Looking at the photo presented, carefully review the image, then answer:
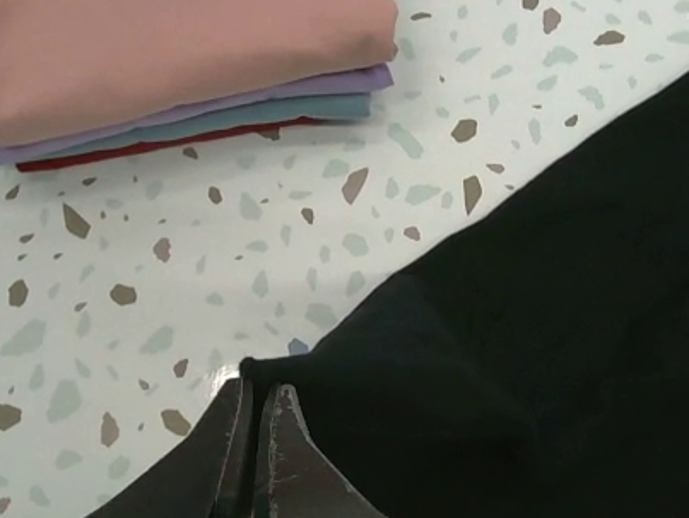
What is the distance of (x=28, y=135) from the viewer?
1.227 feet

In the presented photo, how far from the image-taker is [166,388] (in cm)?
40.1

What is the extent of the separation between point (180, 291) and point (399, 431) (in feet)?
0.550

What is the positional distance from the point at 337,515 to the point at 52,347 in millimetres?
390

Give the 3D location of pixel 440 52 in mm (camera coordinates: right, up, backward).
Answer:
(64, 141, -465)

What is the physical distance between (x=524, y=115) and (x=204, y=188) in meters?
0.215

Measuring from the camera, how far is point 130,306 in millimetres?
421

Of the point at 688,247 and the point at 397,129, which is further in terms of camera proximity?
the point at 397,129

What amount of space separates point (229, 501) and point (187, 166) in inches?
15.53

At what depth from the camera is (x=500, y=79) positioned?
0.453 meters

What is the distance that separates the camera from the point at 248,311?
0.413 m

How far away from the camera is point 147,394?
0.401 metres

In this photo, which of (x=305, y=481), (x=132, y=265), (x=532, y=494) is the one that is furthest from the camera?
(x=132, y=265)

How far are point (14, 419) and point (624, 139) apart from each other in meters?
0.420

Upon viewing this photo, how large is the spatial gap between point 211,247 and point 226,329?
0.186 ft

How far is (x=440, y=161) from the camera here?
0.437 m

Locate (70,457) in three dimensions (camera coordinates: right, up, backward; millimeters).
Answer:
(-168, -121, -391)

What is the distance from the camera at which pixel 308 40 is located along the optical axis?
367mm

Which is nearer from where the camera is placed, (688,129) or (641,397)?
(641,397)

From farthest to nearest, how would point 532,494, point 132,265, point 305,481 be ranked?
point 132,265 > point 532,494 > point 305,481

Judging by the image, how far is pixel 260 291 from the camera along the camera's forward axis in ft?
1.369

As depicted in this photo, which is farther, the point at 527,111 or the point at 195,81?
the point at 527,111

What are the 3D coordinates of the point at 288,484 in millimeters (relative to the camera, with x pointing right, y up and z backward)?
(-8, -30, -86)
